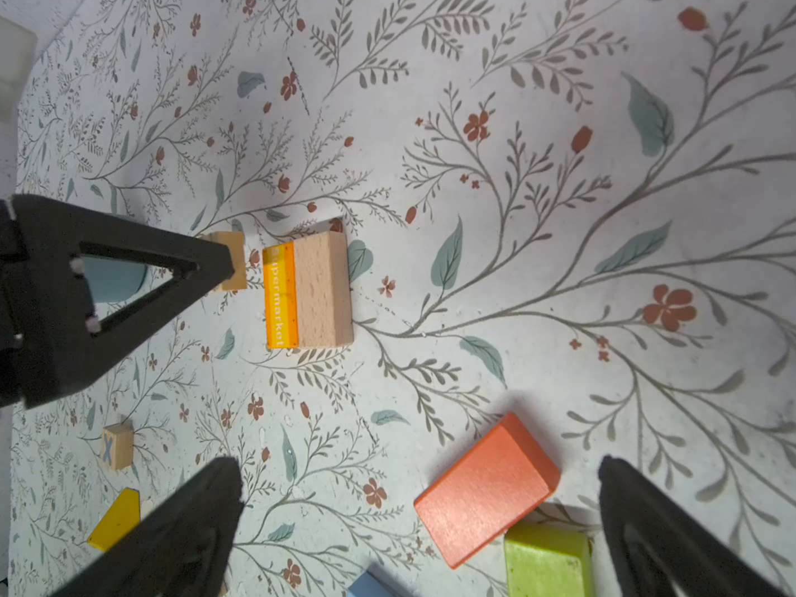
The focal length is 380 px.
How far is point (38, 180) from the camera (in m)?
0.516
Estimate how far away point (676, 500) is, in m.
0.132
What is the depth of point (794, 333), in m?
0.118
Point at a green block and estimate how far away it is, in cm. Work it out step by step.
Location: (549, 560)
Endpoints: (506, 566), (591, 566)
Size in the image = 591 - 506 = 85 px
Physical size ≈ 3.2 cm
Distance from the camera = focal length · physical size / size in the image = 380 · 3.2 / 85 = 14.3 cm
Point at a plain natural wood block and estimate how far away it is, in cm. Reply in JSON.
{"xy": [117, 439], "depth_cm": 33.5}
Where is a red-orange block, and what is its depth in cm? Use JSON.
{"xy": [500, 481], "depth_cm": 15.1}
